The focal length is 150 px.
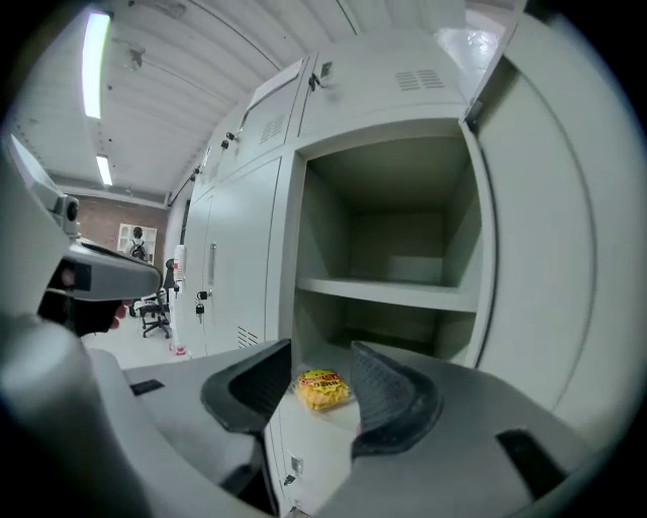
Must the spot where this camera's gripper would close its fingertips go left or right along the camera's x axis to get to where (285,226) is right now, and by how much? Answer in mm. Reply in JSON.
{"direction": "left", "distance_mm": 47}

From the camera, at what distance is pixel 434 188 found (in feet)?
0.975

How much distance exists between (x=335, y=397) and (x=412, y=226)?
52.2 centimetres

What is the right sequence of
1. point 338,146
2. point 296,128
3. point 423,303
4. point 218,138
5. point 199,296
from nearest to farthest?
point 423,303, point 338,146, point 296,128, point 199,296, point 218,138

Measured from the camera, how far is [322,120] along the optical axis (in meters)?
0.192

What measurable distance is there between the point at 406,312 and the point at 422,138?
1.600 feet

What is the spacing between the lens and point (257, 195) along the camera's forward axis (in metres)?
0.252

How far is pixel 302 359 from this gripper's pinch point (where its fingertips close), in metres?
0.277

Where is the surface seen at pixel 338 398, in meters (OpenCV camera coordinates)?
(0.025, 0.226, 0.205)

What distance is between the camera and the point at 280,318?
0.214 metres

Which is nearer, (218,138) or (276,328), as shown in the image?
(276,328)

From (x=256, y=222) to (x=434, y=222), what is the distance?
1.729 ft

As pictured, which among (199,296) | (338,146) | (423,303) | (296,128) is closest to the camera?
(423,303)

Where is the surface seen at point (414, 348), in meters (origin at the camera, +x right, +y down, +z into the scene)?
(0.288, 0.268, 0.400)

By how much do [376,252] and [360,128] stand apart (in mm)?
415

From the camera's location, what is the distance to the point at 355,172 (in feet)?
0.909

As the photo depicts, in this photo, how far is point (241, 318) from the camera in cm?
25.8

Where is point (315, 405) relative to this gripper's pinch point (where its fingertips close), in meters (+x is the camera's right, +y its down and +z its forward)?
(-0.004, 0.174, 0.084)

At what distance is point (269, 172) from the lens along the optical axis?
0.791ft

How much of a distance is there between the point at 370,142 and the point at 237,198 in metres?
0.276

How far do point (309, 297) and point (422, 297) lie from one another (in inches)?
8.78

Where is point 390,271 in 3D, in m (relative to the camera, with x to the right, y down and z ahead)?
(0.233, 0.031, 0.500)

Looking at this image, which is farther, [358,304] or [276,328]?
[358,304]

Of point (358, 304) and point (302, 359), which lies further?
point (358, 304)

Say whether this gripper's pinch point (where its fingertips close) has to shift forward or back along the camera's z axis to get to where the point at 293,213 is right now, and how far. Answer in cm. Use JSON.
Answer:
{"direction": "forward", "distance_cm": 11.5}

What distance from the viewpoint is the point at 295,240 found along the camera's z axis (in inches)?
8.91

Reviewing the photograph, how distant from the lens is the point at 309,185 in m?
0.288
